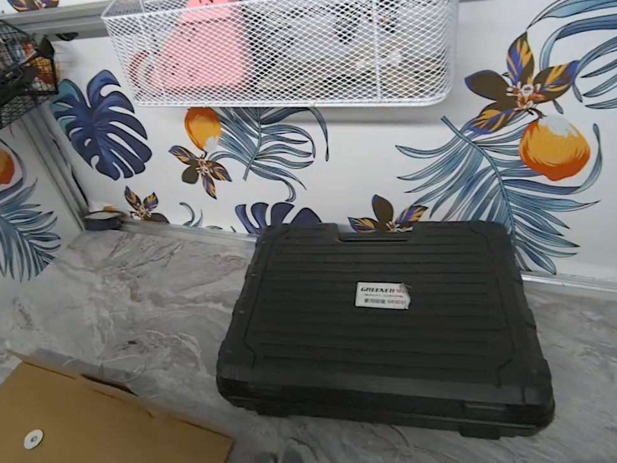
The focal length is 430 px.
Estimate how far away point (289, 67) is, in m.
0.45
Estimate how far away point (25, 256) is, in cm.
88.2
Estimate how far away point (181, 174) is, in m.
0.83
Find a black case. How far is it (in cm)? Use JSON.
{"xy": [444, 364], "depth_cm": 47.3}
